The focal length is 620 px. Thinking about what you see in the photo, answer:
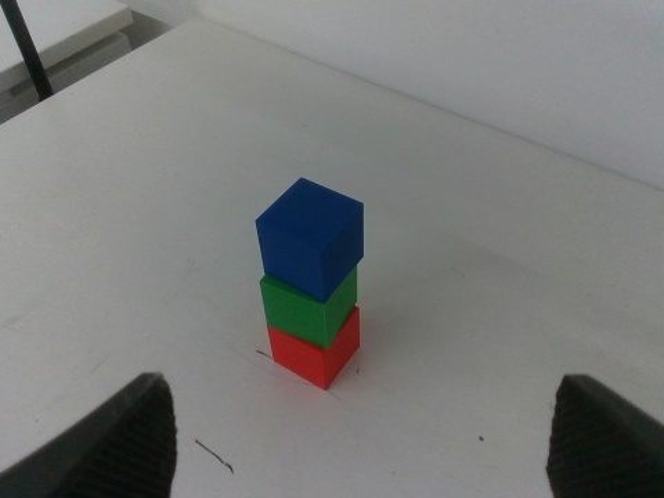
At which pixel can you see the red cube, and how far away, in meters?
(314, 350), 0.451 meters

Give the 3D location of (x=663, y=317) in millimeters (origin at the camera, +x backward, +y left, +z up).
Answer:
(-519, -274, -57)

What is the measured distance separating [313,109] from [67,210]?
28.4 centimetres

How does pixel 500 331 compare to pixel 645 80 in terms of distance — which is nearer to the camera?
pixel 500 331

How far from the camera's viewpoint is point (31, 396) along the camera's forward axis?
48.9 centimetres

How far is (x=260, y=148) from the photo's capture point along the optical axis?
26.40 inches

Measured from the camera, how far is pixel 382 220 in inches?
23.41

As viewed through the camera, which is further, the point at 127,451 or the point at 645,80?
the point at 645,80

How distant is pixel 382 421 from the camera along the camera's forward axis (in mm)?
464

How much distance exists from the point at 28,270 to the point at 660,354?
1.779 ft

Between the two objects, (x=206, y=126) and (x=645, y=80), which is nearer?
(x=645, y=80)

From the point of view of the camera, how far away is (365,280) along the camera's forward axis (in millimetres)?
552

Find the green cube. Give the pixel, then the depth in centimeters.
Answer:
[307,311], 42.0 centimeters

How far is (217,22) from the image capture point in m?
0.853

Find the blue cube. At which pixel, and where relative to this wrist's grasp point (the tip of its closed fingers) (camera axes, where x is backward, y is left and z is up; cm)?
[311,240], offset (-25.7, 1.9, 3.7)

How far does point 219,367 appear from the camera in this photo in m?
0.499

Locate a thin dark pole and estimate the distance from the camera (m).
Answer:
(29, 49), 0.756 m

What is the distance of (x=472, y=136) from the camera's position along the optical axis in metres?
0.674

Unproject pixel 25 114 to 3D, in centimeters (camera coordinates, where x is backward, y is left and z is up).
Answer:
(-73.0, 35.5, 15.6)

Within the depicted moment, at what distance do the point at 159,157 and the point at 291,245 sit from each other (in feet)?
1.107

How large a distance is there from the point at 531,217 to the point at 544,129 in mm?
114
